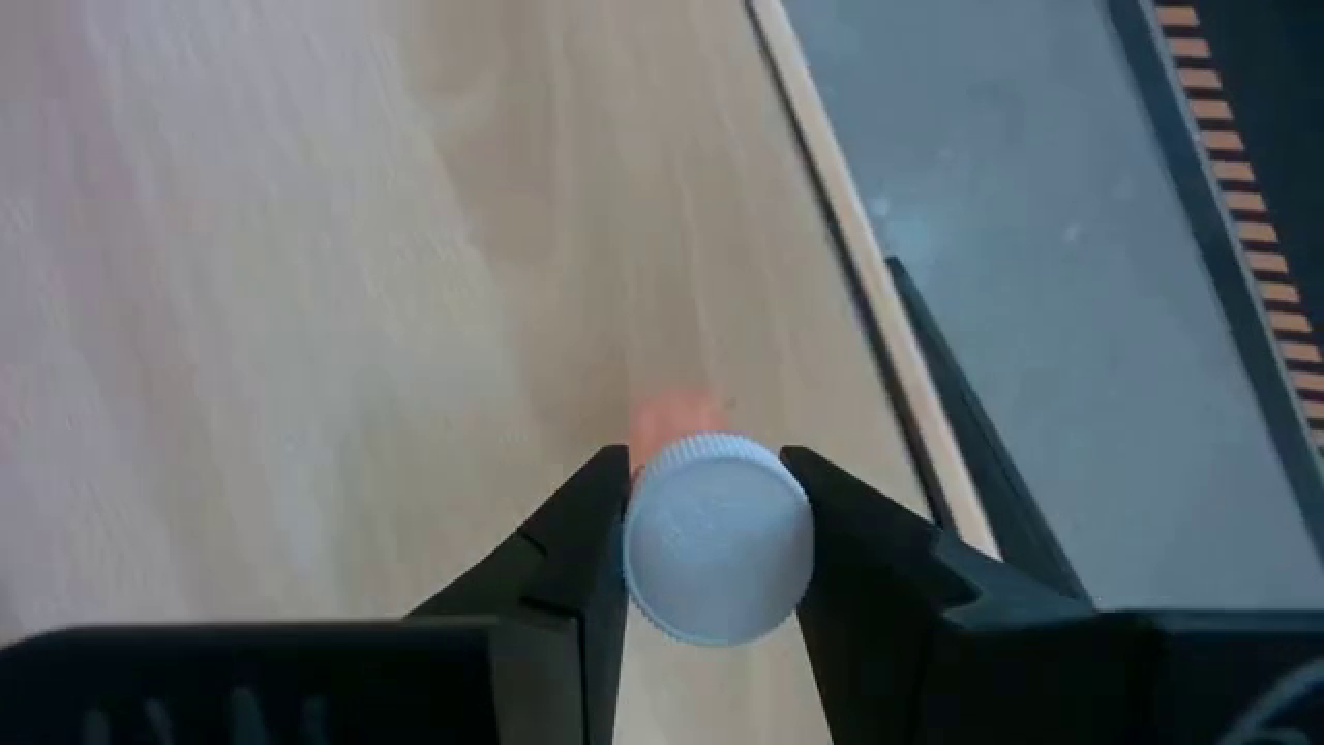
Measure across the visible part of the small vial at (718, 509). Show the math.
Real size: about 2.7 cm
Edges: (718, 433), (718, 644)
Apparent size = 644 - 433 = 211 px
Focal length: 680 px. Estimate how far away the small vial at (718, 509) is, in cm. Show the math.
Depth = focal length * real size / apparent size = 680 * 2.7 / 211 = 8.7 cm
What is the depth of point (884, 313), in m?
0.174
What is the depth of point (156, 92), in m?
0.146
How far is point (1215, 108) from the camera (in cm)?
123.2
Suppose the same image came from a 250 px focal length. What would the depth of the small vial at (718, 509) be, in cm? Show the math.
Depth = focal length * real size / apparent size = 250 * 2.7 / 211 = 3.2 cm
